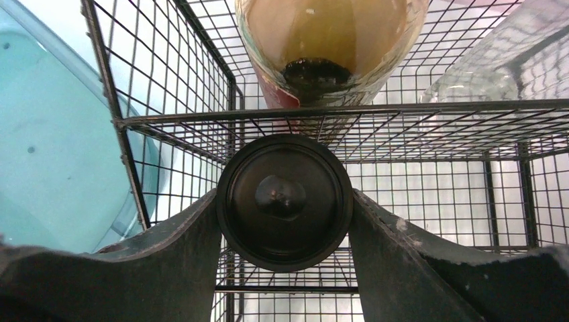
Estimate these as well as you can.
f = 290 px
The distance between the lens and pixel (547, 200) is 24.1 centimetres.
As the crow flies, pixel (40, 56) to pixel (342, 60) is 39.9 centimetres.
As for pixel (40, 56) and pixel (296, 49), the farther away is pixel (40, 56).
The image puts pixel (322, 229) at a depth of 12.3 centimetres.
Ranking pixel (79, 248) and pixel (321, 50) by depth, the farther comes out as pixel (79, 248).
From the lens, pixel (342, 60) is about 9.3 centimetres away.
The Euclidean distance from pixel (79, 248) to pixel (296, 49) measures 33.2 centimetres.
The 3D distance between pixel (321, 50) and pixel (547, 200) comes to 26.7 centimetres.
